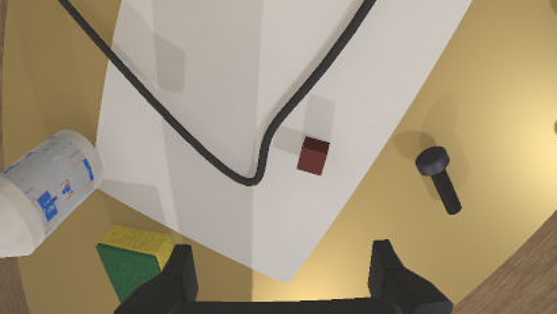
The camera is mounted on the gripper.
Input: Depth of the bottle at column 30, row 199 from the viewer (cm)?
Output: 22.7
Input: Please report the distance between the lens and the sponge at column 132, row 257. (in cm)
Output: 30.8
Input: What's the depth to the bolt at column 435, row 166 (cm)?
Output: 21.8
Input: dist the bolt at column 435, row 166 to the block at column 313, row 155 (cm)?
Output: 8.0
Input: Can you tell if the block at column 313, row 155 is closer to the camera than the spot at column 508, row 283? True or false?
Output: true
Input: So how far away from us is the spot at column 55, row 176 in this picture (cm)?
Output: 25.4
